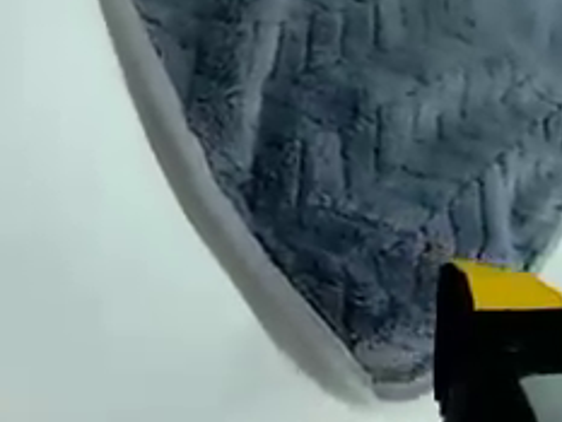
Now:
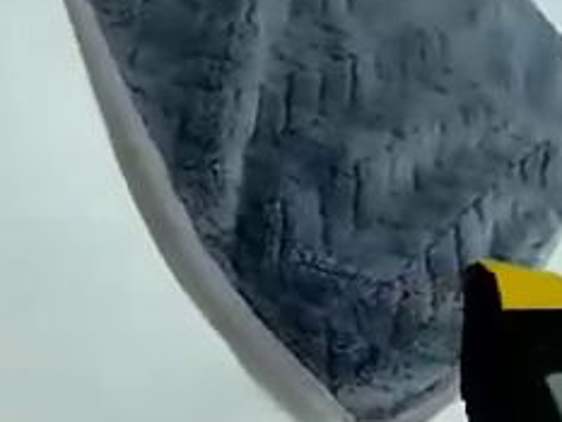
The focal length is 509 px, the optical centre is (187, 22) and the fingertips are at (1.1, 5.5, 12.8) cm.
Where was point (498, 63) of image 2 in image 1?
[522, 19]
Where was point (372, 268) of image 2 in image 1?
[394, 217]
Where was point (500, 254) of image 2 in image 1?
[523, 214]
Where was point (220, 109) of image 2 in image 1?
[239, 42]
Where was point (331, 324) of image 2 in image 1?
[349, 272]
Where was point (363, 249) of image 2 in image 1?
[385, 196]
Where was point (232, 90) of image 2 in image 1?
[251, 23]
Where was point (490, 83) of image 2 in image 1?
[514, 37]
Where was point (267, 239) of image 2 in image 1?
[285, 179]
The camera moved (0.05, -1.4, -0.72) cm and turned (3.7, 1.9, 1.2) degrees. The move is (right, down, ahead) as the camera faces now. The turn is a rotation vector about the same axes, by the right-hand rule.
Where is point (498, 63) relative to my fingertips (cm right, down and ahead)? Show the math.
Same point in image 1: (522, 19)
Lens distortion: too large to triangulate
Depth ≈ 26.7 cm
Right of the camera ≈ 18.9 cm
Down from the camera ≈ 2.5 cm
Offset = (right, down, depth) − fingertips = (18.9, 2.5, 26.7) − (1.1, 5.5, 12.8) = (17.8, -3.0, 13.9) cm
If I closed now, would that point be between the fingertips? no
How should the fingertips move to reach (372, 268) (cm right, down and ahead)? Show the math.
Same point in image 1: (394, 217)
Lens distortion: too large to triangulate
Depth ≈ 16.1 cm
Right of the camera ≈ 6.7 cm
Down from the camera ≈ 9.0 cm
Offset = (right, down, depth) − fingertips = (6.7, 9.0, 16.1) − (1.1, 5.5, 12.8) = (5.6, 3.5, 3.3) cm
If I closed now, would that point be between the fingertips? no
